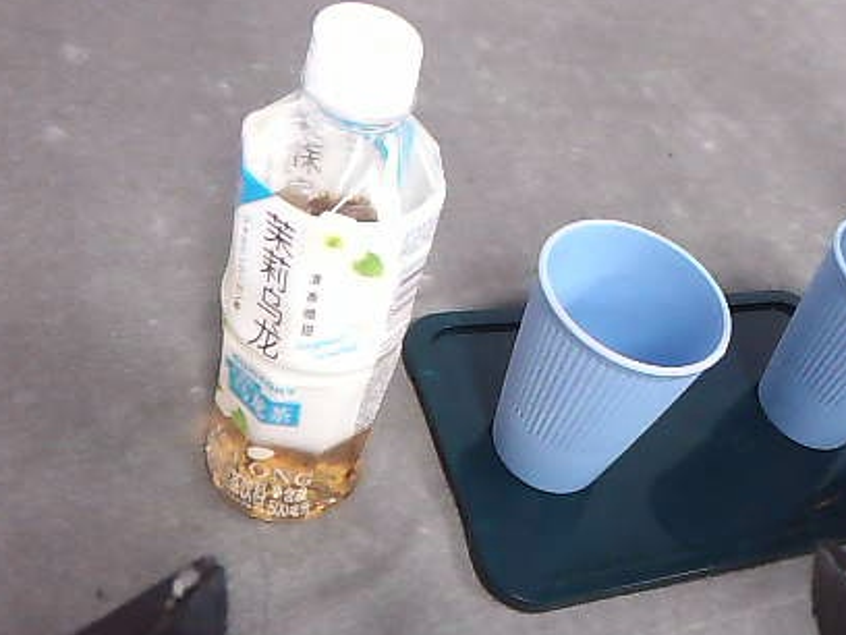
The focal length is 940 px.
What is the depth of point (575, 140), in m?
0.624
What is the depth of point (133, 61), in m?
0.535
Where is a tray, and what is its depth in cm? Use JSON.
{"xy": [716, 492], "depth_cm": 46.1}
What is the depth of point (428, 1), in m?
0.677
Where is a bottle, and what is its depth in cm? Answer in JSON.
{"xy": [343, 196], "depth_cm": 26.7}
